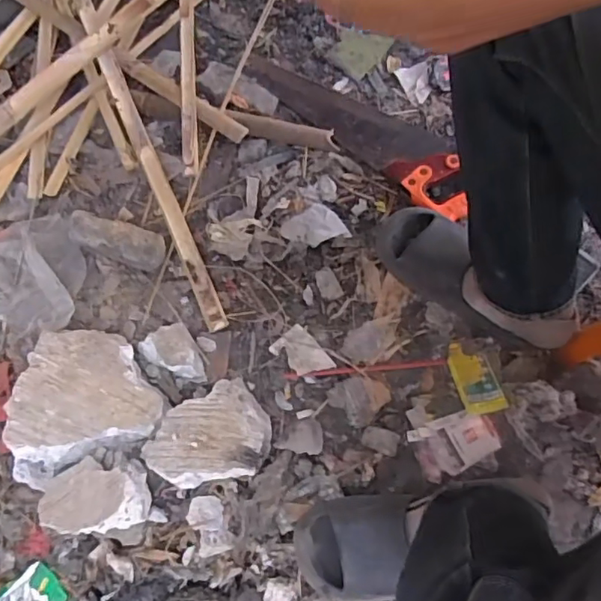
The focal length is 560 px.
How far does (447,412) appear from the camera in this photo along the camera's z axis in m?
0.755

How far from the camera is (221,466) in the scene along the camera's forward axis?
0.712 m

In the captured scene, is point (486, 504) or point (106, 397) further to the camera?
point (106, 397)

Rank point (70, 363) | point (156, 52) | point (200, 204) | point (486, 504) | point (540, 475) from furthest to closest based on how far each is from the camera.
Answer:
1. point (156, 52)
2. point (200, 204)
3. point (70, 363)
4. point (540, 475)
5. point (486, 504)

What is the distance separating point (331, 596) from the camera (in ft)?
2.201

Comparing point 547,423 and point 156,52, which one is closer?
point 547,423

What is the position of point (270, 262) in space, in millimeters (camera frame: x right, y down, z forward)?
(-45, -58, 848)

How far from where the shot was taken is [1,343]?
0.881 meters

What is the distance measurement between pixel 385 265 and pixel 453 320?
128 mm

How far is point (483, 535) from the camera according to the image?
440 mm

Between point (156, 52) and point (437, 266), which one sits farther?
point (156, 52)

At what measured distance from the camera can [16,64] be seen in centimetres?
107.5

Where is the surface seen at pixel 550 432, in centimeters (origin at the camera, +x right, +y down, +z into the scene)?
(33.4, 17.6, 73.9)

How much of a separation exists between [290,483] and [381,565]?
15.3 centimetres

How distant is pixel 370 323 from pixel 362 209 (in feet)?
0.668

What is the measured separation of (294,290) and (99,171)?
0.413 meters

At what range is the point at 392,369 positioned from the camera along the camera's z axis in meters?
0.786

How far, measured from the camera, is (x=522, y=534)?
0.444m

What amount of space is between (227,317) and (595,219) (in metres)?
0.516

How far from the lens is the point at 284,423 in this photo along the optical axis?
2.587 ft

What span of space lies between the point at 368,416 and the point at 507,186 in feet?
1.149

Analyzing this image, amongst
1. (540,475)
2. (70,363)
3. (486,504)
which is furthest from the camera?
(70,363)

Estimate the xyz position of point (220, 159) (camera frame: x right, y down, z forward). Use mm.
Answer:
(-137, -240, 953)
